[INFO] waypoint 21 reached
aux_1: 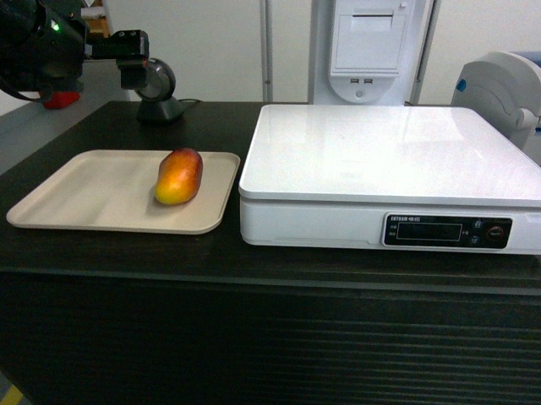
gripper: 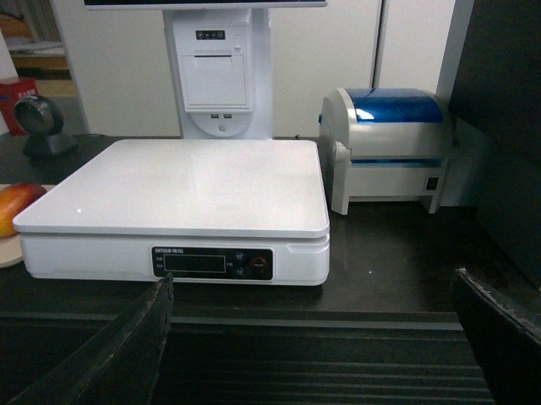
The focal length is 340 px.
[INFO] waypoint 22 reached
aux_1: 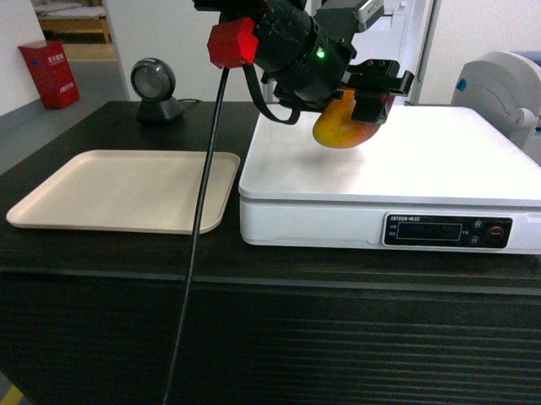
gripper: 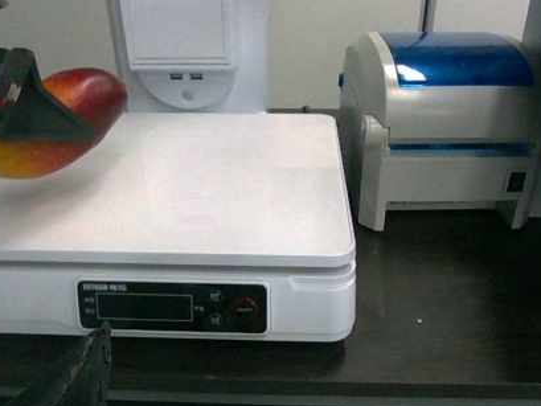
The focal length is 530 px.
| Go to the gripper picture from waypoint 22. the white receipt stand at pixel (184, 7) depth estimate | 59.1 cm |
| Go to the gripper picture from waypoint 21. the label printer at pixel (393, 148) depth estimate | 48.9 cm |
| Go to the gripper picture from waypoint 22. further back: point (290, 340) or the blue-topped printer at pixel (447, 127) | the blue-topped printer at pixel (447, 127) |
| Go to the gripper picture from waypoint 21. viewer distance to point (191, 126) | 66.5 cm |
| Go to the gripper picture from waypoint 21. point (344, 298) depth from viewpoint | 39.4 cm |
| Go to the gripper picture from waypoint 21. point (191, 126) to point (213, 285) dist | 37.4 cm |
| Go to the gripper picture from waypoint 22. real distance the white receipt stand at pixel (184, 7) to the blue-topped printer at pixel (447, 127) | 30.9 cm |
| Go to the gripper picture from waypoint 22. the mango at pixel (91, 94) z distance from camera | 40.1 cm |
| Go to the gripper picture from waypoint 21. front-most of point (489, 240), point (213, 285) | point (213, 285) |
